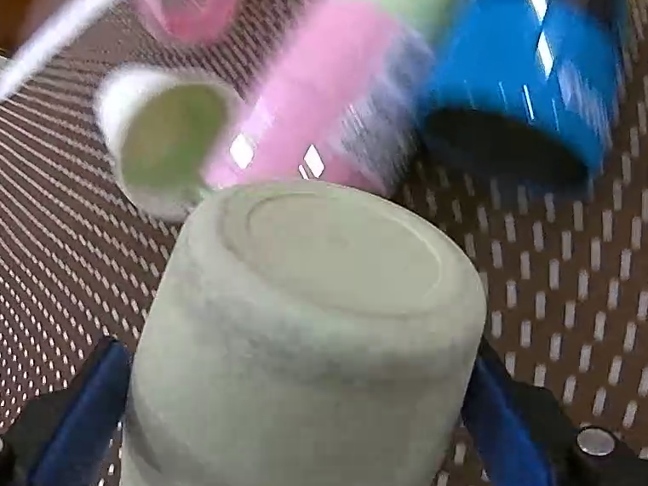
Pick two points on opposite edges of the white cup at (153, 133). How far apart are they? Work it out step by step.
True span ≈ 6.6 cm
Endpoints: (128, 197), (179, 71)
Span in pixels = √((179 - 128)² + (197 - 71)²) = 136 px
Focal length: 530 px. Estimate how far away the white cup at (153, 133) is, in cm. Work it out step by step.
Distance = focal length · true span / span in pixels = 530 · 6.6 / 136 = 25.7 cm
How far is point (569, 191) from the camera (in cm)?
16.9
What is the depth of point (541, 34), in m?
0.14
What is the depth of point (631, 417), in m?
0.14
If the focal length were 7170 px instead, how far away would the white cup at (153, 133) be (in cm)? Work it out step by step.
Distance = focal length · true span / span in pixels = 7170 · 6.6 / 136 = 348.0 cm
